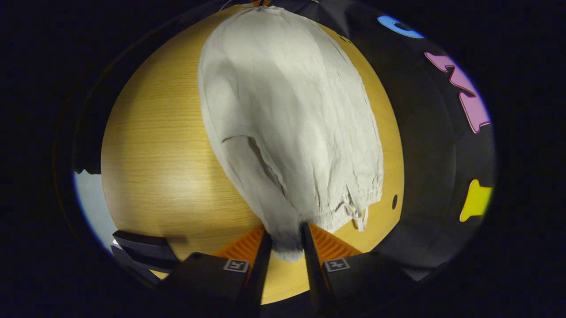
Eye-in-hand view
In the comparison between the spot at (388, 172) and the spot at (271, 109), the closer to the camera is the spot at (271, 109).
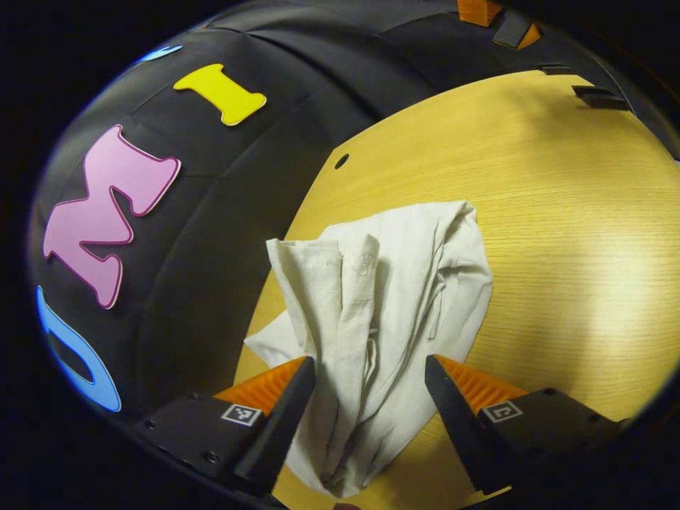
In the comparison between the spot at (312, 215) and the spot at (450, 161), the closer to the camera is the spot at (450, 161).
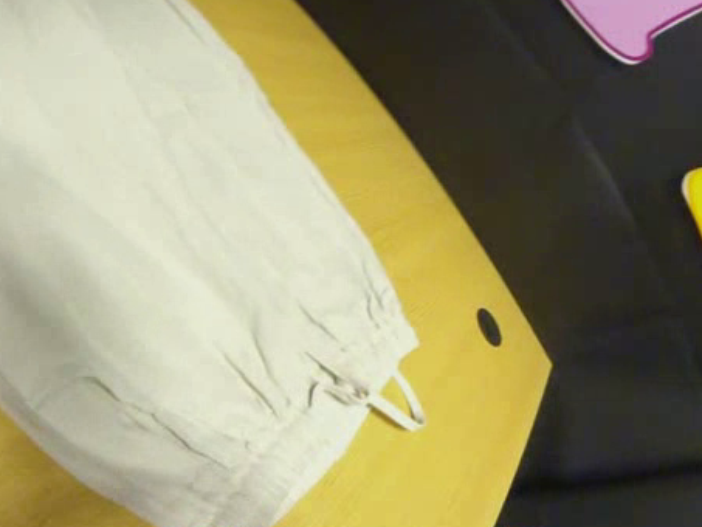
In the comparison between the spot at (368, 270) and the spot at (146, 330), the closer to the camera is the spot at (146, 330).
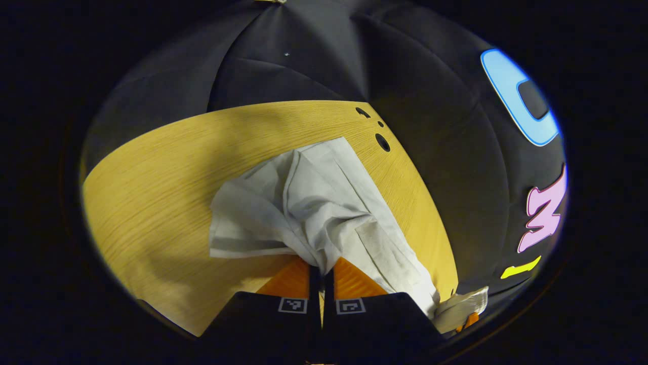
In the comparison between the spot at (431, 254) and the spot at (401, 288), the closer to the camera is the spot at (401, 288).
